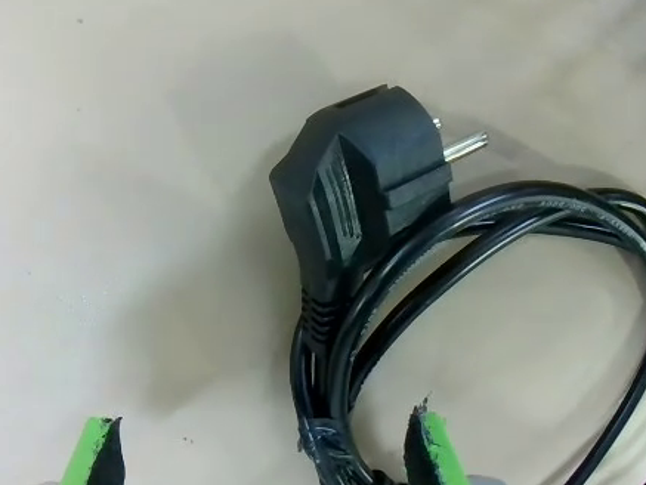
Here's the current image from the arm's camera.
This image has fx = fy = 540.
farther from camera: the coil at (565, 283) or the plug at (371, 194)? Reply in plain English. That would be the coil.
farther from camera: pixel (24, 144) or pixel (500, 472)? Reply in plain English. That would be pixel (500, 472).
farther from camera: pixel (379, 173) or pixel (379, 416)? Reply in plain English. That would be pixel (379, 416).
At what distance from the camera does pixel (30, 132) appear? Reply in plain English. Around 13.9 cm.
